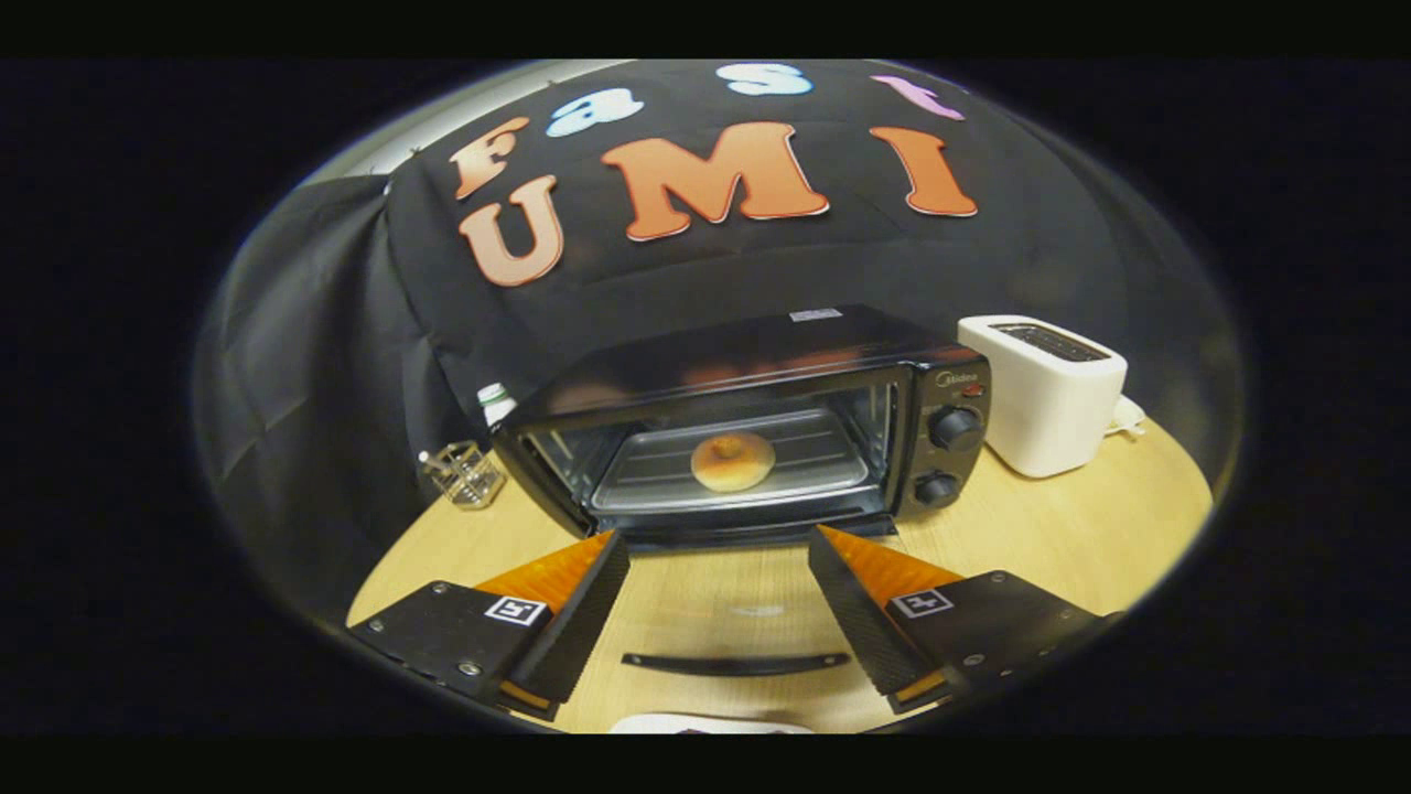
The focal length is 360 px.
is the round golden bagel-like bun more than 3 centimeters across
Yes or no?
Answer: Yes
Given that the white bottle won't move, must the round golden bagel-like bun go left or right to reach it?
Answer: left
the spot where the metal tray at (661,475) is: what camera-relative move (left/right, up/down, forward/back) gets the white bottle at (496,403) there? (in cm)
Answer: 22.6 right, 8.2 down, 6.4 back
